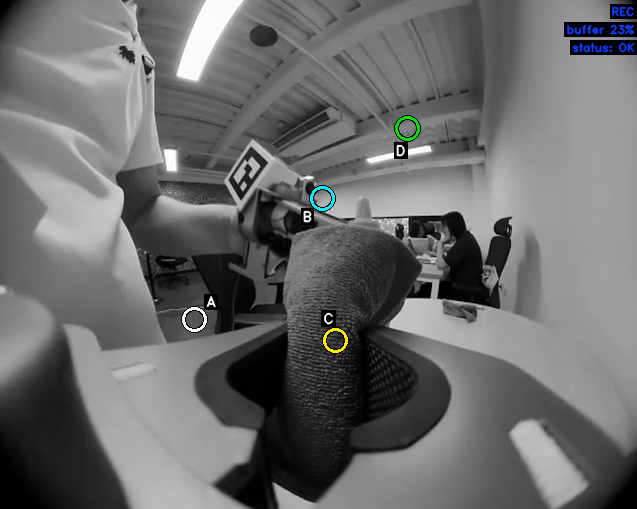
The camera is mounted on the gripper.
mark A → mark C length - 2.77 m
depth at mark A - 2.04 m
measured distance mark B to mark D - 3.49 m
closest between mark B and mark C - Mark C
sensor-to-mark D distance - 2.03 m
